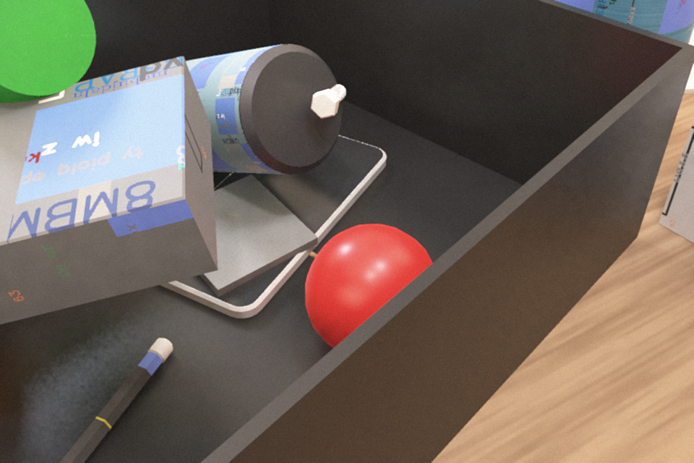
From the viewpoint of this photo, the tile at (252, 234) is 419 mm away.
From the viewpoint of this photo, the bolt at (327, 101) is 381 mm away.
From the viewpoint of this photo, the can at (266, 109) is 379 mm away.
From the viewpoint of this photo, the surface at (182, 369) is 369 mm away.
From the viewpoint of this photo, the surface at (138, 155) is 275 mm away.
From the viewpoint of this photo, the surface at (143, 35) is 482 mm away.
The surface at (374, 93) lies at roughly 523 mm from the camera.
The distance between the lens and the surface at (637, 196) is 400 mm.
